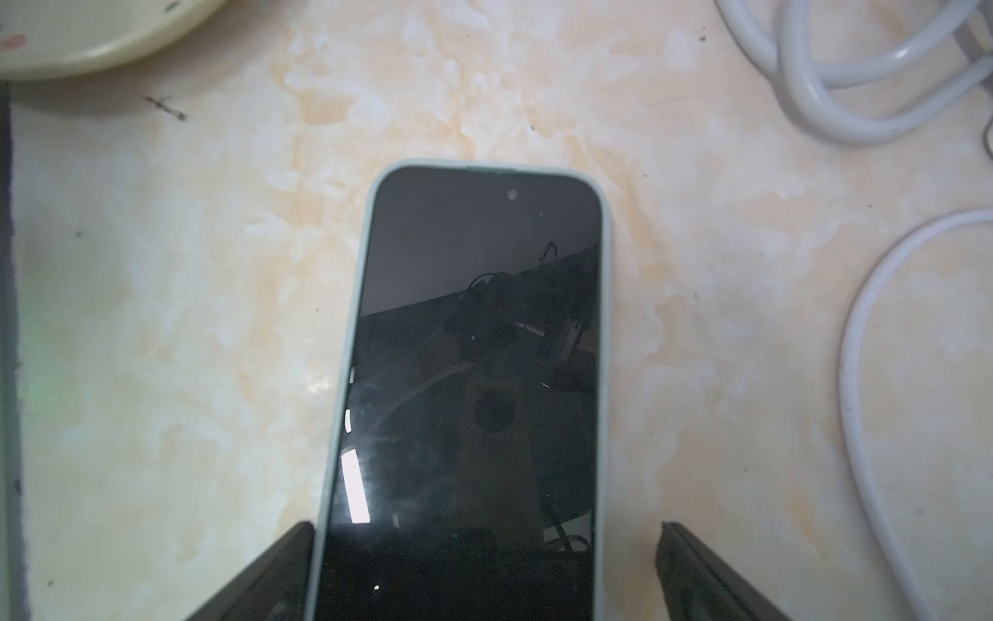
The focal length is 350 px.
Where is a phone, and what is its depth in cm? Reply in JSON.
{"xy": [460, 525], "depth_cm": 9.0}
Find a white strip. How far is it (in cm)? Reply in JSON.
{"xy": [349, 460], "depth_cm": 9.4}
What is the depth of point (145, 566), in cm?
9.4
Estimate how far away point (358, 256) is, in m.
0.11
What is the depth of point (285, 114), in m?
0.12
